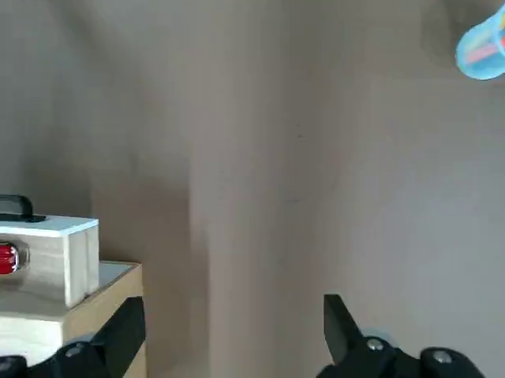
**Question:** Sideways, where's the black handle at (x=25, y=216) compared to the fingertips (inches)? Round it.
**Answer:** 13 left

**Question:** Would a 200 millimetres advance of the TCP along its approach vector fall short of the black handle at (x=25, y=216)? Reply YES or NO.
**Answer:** YES

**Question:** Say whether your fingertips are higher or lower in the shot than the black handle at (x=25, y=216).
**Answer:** lower

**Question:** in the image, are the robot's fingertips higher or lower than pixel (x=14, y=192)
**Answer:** lower

